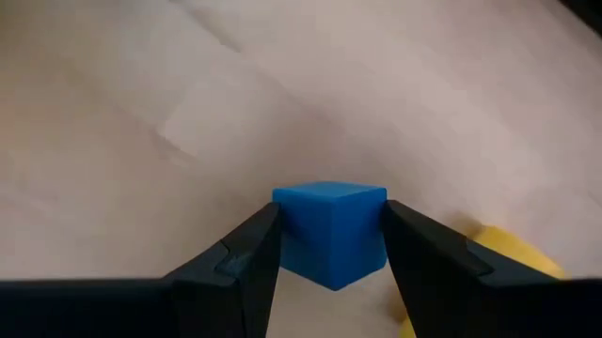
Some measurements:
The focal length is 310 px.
> Camera distance of the small blue cube at pixel (331, 230)? A rough figure will do.
Roughly 93 mm.
> Identify the one closer to the camera: the spot at (370, 280) or the spot at (405, 256).
The spot at (405, 256).
> Camera-to-spot at (272, 24) range? A rough figure will do.
Roughly 111 mm.
> What is the direct line distance between the spot at (405, 256) and the small blue cube at pixel (331, 230)? A rough figure will do.
Roughly 22 mm.
